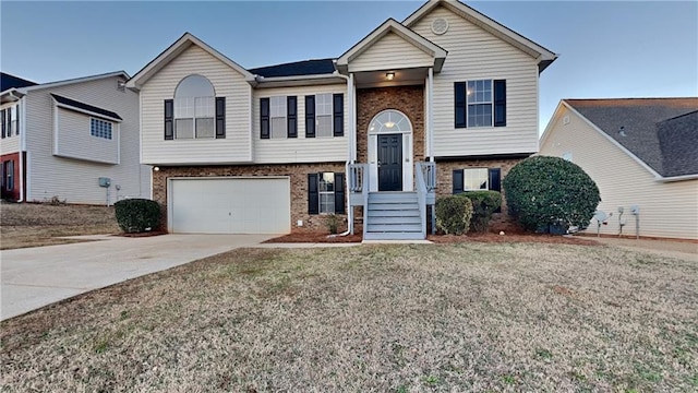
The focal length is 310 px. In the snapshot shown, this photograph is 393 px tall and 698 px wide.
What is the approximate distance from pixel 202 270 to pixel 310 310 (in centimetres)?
285

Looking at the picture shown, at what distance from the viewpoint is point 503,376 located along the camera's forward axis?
232 centimetres

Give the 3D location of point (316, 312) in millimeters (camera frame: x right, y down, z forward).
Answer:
(-365, 1318, 3477)

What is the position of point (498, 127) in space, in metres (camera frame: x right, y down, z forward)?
(4.91, -2.27, 10.04)

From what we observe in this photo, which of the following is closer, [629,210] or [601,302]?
[601,302]

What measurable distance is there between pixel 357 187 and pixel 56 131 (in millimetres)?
17160

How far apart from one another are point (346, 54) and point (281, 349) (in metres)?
8.75

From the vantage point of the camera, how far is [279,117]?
11.2m

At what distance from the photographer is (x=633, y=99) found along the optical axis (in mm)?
18344

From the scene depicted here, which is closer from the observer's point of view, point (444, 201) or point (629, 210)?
point (444, 201)

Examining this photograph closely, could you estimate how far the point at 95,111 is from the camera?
17734 millimetres

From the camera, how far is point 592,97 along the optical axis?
2103cm

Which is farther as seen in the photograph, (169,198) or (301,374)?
(169,198)

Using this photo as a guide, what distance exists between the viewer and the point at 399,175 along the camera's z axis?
1081 centimetres

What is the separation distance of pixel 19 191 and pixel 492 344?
21.9m

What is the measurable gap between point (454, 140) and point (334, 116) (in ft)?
13.9

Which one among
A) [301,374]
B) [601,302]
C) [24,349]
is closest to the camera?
[301,374]

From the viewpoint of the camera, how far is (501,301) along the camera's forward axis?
3715 millimetres

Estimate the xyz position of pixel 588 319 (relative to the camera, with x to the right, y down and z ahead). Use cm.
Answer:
(255, 131, 326)

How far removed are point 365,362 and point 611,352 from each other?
6.96ft

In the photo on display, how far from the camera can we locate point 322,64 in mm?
12836

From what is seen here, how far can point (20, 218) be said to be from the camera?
13.2 meters

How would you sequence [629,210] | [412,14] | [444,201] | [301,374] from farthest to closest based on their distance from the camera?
[629,210] > [412,14] > [444,201] > [301,374]
